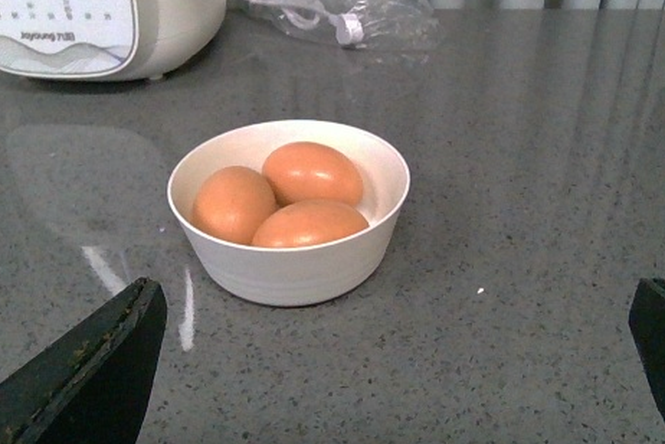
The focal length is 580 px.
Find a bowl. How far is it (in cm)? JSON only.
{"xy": [284, 277], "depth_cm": 25.0}
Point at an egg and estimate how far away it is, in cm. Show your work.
Pixel: (302, 169)
Opposite edges: (262, 172), (358, 174)
Span in pixels = √((358 - 262)² + (174 - 172)²) = 96 px
True span ≈ 5.3 cm
Depth = focal length × true span / span in pixels = 580 × 5.3 / 96 = 32.0 cm
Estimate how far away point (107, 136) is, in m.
0.428
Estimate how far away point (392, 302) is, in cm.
27.6
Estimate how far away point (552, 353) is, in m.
0.247
